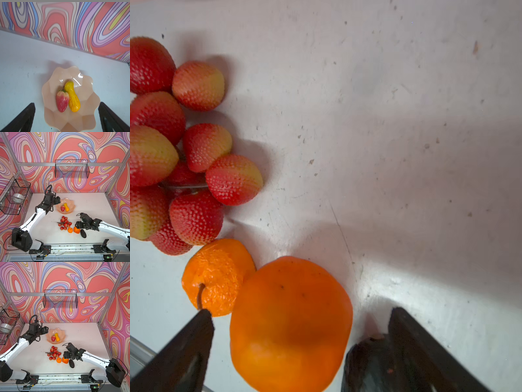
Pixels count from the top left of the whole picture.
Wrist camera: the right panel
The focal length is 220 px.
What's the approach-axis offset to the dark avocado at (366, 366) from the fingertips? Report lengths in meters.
approx. 0.009 m
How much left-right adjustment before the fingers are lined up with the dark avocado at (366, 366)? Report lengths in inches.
right: 1.6 in
